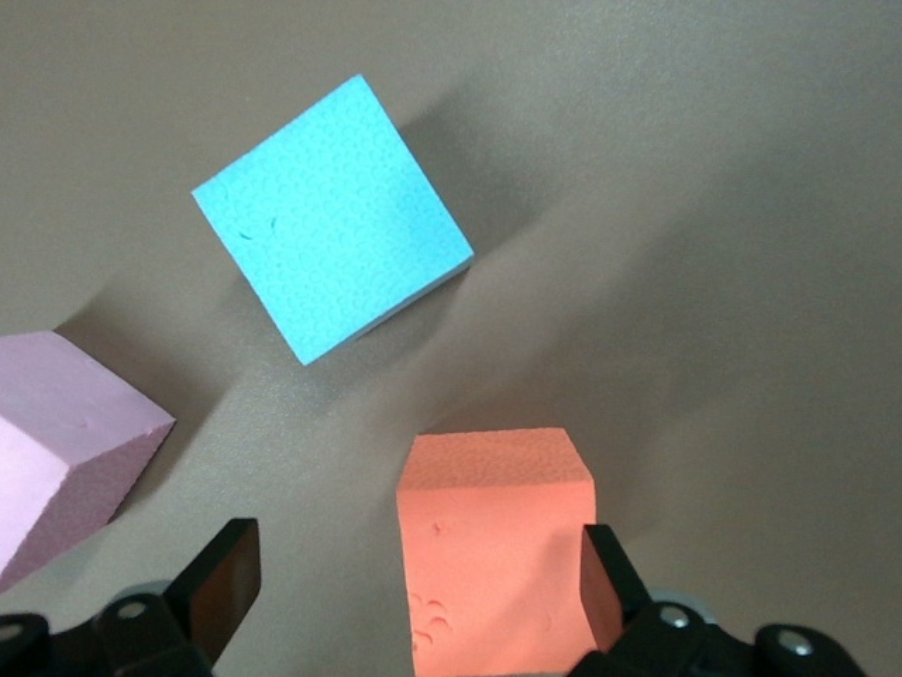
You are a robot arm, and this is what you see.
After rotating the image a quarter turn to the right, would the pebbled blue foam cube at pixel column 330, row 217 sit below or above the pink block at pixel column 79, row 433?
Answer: Below
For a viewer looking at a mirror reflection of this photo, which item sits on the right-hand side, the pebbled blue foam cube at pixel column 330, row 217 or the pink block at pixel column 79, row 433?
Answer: The pink block
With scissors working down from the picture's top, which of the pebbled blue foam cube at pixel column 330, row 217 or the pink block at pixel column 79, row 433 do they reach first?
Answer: The pebbled blue foam cube
